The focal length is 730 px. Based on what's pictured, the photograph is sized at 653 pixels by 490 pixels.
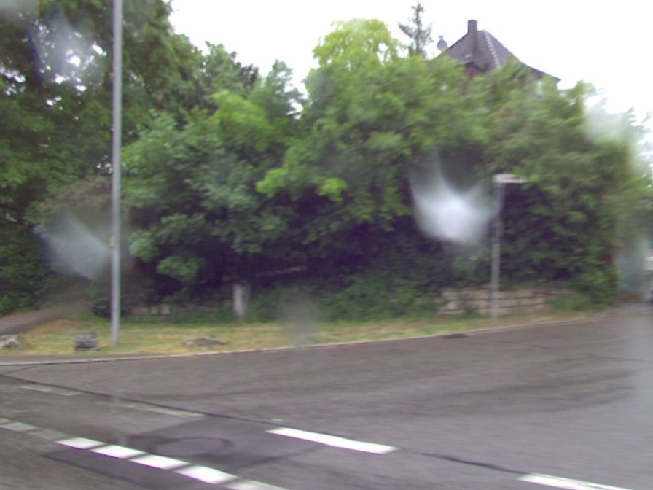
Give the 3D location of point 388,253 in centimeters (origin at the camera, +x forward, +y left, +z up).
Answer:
(2025, -177, -23)

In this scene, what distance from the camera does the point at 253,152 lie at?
18.7 m

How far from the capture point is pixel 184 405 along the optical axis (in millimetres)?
9644

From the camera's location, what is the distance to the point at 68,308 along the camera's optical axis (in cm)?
2386

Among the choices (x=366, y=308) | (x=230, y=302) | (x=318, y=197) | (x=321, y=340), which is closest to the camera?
(x=321, y=340)

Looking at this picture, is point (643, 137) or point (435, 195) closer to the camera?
point (643, 137)

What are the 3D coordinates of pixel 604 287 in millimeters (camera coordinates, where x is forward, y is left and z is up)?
(15642, -6155, -903)

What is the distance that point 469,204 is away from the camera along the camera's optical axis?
1547 cm

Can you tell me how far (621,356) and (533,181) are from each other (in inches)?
180

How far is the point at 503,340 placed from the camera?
13278 mm

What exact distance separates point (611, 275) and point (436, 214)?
14.5 ft

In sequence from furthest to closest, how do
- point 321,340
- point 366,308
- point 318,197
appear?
1. point 366,308
2. point 318,197
3. point 321,340

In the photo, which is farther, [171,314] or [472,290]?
[171,314]

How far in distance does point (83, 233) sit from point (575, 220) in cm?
1224

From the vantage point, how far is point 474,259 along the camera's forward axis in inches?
631

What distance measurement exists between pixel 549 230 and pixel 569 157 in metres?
1.56

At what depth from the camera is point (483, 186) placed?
610 inches

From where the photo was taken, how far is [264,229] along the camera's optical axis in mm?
16857

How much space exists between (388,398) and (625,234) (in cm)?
1113

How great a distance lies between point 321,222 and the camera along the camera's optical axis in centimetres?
1717

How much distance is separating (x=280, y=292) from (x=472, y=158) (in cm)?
595

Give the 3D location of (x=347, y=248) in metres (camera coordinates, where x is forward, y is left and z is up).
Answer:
(17.15, -0.52, -0.08)

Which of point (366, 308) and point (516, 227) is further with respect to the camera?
point (366, 308)
